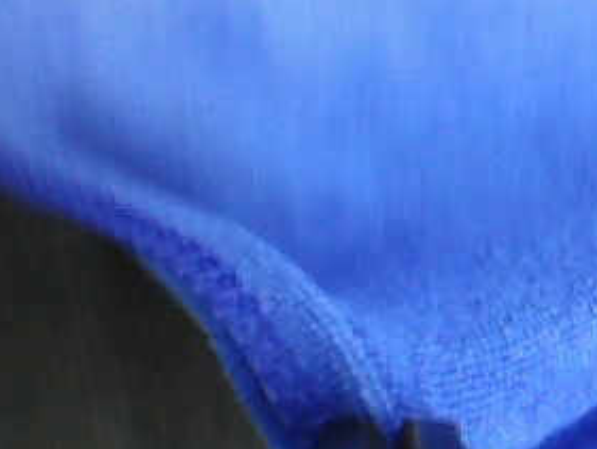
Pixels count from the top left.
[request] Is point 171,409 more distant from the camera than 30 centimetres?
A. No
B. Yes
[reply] A
